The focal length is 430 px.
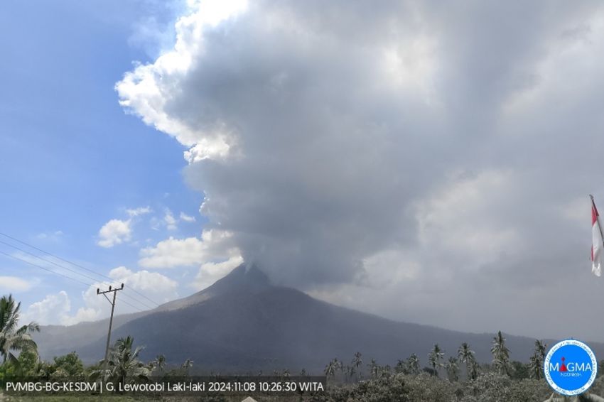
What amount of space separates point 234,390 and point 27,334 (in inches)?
1013

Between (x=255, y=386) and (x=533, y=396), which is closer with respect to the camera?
(x=533, y=396)

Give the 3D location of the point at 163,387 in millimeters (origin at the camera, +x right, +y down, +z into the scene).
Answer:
(-17655, 23705, 54375)

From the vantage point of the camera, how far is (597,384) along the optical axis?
4556cm

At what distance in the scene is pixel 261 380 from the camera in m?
70.6

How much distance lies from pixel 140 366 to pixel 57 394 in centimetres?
1242

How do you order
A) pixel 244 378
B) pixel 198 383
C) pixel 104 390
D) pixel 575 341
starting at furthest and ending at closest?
pixel 244 378 > pixel 198 383 > pixel 104 390 > pixel 575 341

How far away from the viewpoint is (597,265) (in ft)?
52.2

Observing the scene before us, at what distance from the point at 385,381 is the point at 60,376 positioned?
3944cm

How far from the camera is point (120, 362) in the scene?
5175 centimetres

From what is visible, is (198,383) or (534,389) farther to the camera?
(198,383)

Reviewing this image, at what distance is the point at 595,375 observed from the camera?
7.43m

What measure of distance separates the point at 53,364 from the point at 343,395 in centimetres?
4729

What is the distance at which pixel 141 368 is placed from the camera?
53312 mm

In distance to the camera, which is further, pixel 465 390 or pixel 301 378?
pixel 301 378

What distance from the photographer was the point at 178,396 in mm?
52938

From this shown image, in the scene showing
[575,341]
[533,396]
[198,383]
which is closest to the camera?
[575,341]

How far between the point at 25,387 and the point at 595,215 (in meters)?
51.0

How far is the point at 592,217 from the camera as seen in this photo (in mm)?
16234

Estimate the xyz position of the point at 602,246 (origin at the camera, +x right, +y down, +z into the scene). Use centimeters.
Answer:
(1120, 171, 1592)

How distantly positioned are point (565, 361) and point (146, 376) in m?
54.7

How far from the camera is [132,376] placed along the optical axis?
51719 millimetres

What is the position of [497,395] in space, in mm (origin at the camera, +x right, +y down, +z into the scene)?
(16829, 16768, 36781)
